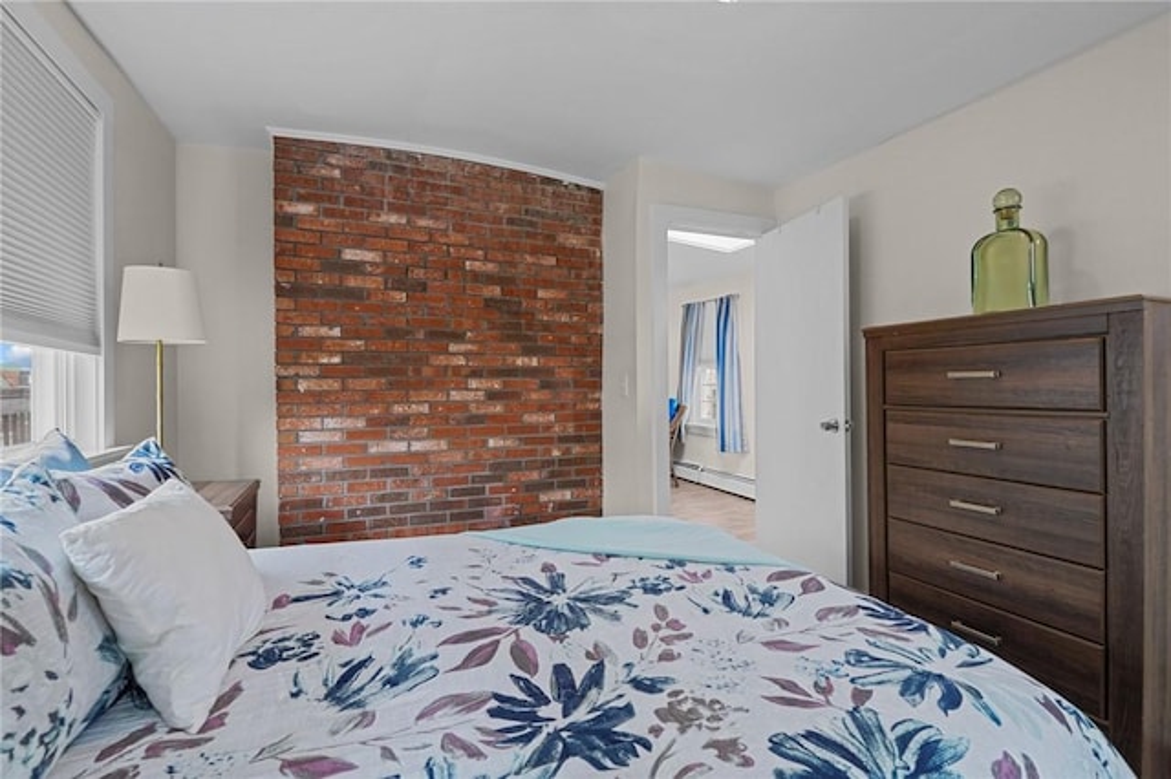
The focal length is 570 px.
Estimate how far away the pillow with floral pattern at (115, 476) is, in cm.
114.5
